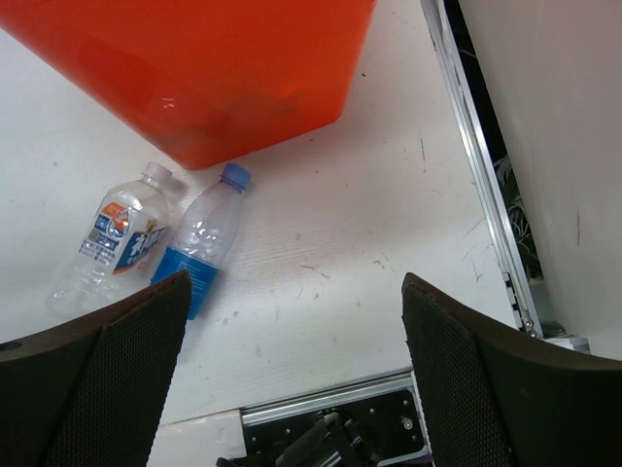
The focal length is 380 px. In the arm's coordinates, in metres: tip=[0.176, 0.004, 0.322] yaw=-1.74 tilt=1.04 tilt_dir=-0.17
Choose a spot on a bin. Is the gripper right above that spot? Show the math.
Bin: at (195, 68)
Spot straight below the gripper: (307, 292)
Offset right in the picture ~ -0.080 m
Offset up in the picture ~ 0.158 m
Picture right, in the arm's axes = (cos(yaw), sin(yaw)) = (cos(-1.74), sin(-1.74)) = (-0.168, -0.986)
Picture up, in the arm's axes = (-sin(yaw), cos(yaw)) = (0.986, -0.168)
Move = offset right * picture right + offset up * picture up = -0.080 * (-0.168, -0.986) + 0.158 * (0.986, -0.168) = (0.169, 0.052) m
New position = tip + move = (0.176, 0.004) + (0.169, 0.052) = (0.345, 0.056) m
Length of the move = sqrt(0.169**2 + 0.052**2) = 0.177 m
Lined up (within 0.02 m)? 0.177 >= 0.02, so no
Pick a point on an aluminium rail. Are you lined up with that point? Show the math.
Aluminium rail: at (476, 157)
Spot straight below the gripper: (307, 292)
Offset right in the picture ~ 0.221 m
Offset up in the picture ~ 0.178 m
Picture right, in the arm's axes = (cos(yaw), sin(yaw)) = (cos(-1.74), sin(-1.74)) = (-0.168, -0.986)
Picture up, in the arm's axes = (-sin(yaw), cos(yaw)) = (0.986, -0.168)
Move = offset right * picture right + offset up * picture up = 0.221 * (-0.168, -0.986) + 0.178 * (0.986, -0.168) = (0.138, -0.248) m
New position = tip + move = (0.176, 0.004) + (0.138, -0.248) = (0.314, -0.244) m
Length of the move = sqrt(0.138**2 + (-0.248)**2) = 0.284 m
Lined up (within 0.02 m)? 0.284 >= 0.02, so no
